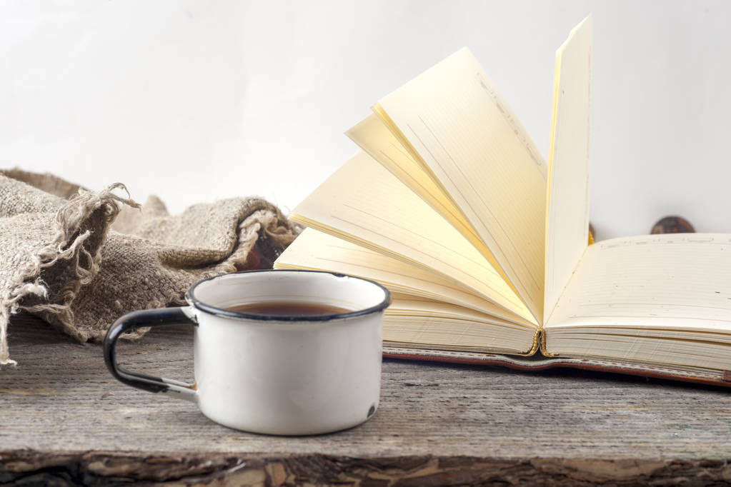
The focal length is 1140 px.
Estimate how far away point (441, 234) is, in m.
0.564
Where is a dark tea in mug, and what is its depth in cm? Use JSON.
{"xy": [289, 310], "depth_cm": 49.2}
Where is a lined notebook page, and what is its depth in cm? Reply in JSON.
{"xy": [567, 164], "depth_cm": 58.1}
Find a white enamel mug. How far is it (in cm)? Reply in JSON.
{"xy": [275, 351], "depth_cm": 44.2}
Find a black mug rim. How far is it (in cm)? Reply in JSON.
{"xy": [286, 317], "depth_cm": 43.5}
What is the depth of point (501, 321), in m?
0.529
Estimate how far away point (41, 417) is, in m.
0.467
